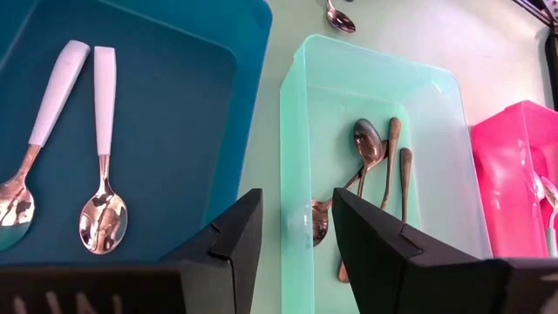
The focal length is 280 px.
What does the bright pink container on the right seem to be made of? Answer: Plastic
Please report the distance between the lens and the dark-teal tray at pixel (x=166, y=104). Tell me briefly. Answer: It's about 9.6 inches away.
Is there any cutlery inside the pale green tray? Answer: Yes, there is some cutlery in the pale green tray.
Find the distance between the mint tray at pixel (x=383, y=87) and the camera. Tell me briefly. Answer: The depth is 12.4 inches.
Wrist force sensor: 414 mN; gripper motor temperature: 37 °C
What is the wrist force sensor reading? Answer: The wrist force sensor reads 414 mN.
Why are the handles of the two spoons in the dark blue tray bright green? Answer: They're not green; they're pale pinkish-white.
